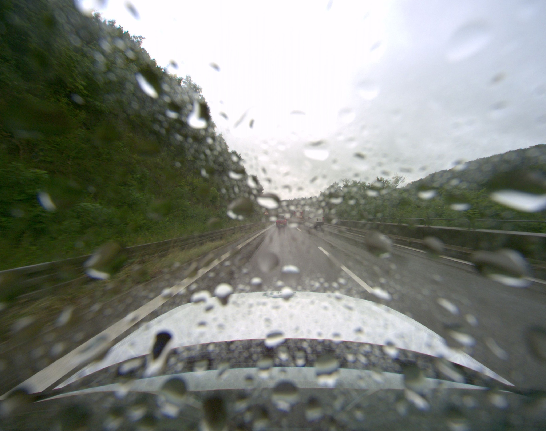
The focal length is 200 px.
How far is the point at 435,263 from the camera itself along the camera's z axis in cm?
626

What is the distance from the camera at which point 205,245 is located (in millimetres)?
9071

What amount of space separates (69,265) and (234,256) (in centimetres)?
476

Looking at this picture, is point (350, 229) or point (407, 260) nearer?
point (407, 260)

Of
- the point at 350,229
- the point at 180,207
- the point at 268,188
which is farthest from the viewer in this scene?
the point at 268,188

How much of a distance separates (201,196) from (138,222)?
47.2 feet

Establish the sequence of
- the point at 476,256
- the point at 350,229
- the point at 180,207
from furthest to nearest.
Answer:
1. the point at 350,229
2. the point at 180,207
3. the point at 476,256

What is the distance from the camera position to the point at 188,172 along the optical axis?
21.9 m

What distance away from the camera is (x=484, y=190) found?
1372 centimetres

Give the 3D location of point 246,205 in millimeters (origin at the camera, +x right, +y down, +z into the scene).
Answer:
(-7028, -2045, 47533)

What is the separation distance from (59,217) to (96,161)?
194 inches

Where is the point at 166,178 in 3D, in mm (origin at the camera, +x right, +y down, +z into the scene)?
(-8552, -2729, 15911)

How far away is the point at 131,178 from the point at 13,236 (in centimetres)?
647

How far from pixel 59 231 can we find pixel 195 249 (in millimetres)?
3970

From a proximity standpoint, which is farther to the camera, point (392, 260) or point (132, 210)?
point (132, 210)

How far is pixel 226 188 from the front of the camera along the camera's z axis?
4280 centimetres

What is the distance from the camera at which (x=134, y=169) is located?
12.9 metres

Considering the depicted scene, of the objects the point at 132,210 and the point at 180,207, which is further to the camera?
the point at 180,207

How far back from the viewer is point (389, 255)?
24.4 feet

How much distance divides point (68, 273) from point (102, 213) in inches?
255

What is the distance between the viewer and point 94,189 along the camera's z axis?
402 inches

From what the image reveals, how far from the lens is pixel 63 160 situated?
9.11 metres

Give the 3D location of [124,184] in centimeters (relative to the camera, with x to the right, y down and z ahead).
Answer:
(-889, -171, 1190)
